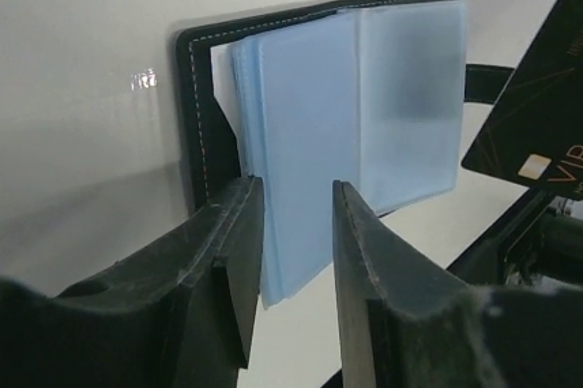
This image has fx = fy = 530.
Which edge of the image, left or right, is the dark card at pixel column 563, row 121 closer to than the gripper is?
Right.
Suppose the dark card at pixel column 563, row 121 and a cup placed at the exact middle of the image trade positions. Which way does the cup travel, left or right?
Right.
